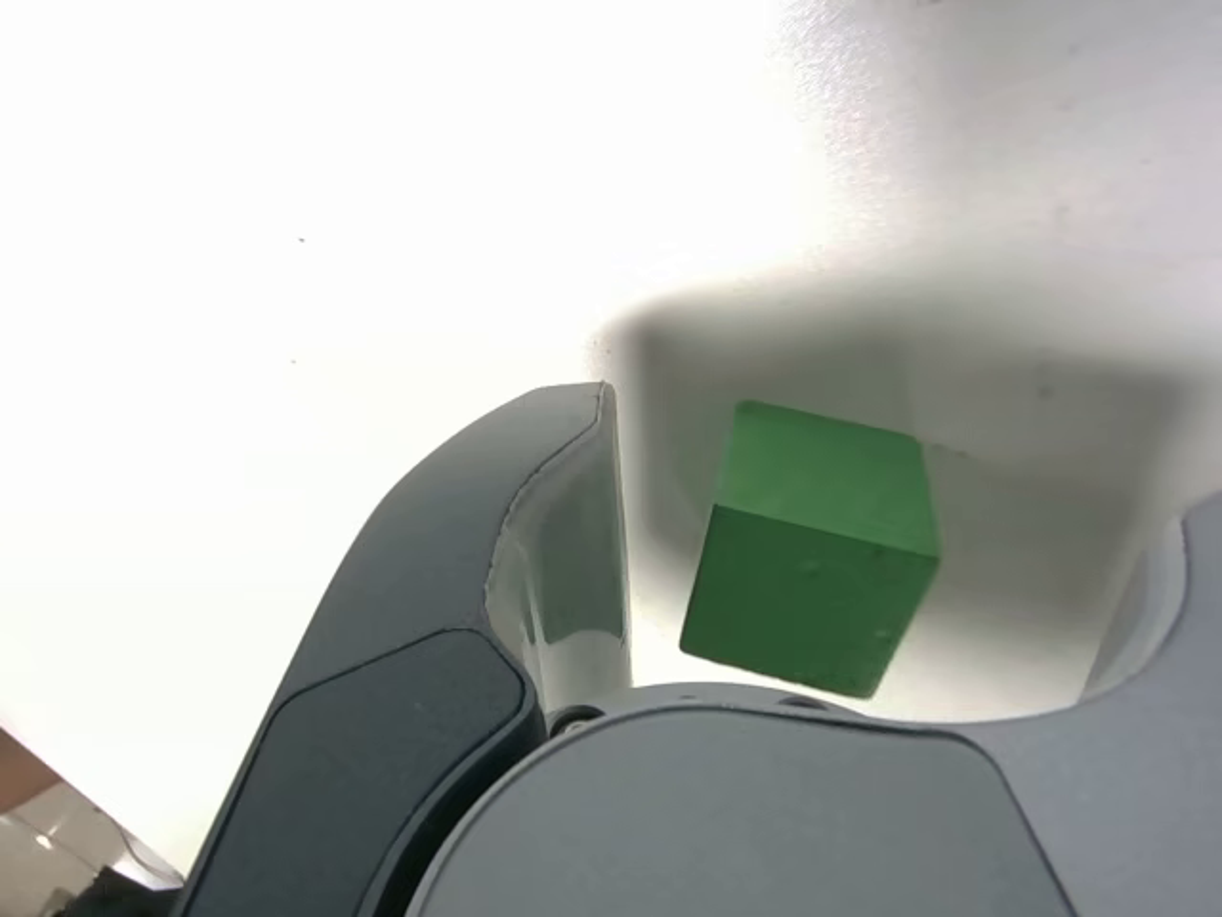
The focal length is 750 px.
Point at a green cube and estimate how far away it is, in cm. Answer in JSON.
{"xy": [821, 543], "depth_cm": 13.0}
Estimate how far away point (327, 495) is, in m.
0.212
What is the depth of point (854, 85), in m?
0.125
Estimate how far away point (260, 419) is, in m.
0.201
